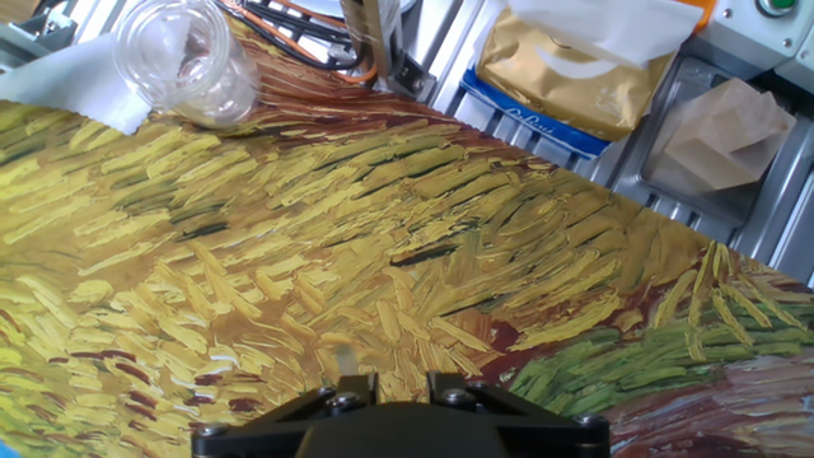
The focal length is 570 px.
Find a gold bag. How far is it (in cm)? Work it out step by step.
Position in the image: (600, 103)
Endpoints: (482, 53), (649, 100)
Span in pixels = sqrt((649 - 482)**2 + (100 - 53)**2) = 173 px
Real span ~ 13.1 cm
Depth = focal length * real span / span in pixels = 570 * 13.1 / 173 = 43.2 cm
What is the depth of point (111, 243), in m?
0.51
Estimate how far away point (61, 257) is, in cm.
51.2
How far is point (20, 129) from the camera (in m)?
0.52
